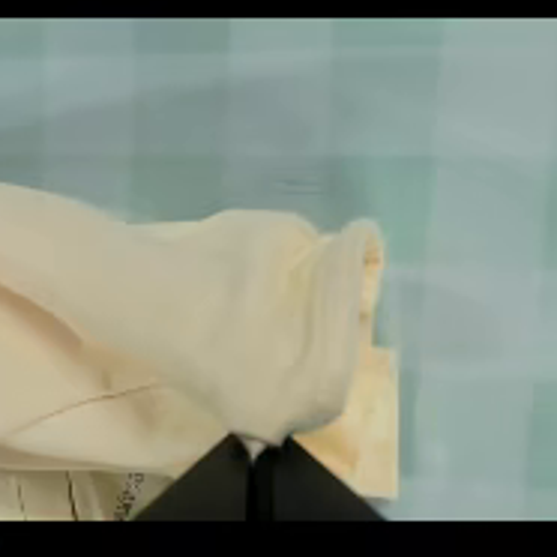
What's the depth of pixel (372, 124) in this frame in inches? 10.3 inches
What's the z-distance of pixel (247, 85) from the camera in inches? 10.7 inches
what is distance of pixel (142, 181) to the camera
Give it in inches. 11.0 inches
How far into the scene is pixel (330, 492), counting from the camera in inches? 5.6 inches
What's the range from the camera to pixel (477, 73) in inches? 10.1 inches
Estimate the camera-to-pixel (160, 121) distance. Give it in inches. 11.0 inches
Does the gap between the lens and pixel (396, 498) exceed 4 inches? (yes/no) yes
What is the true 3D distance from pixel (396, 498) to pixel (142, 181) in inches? 6.3 inches
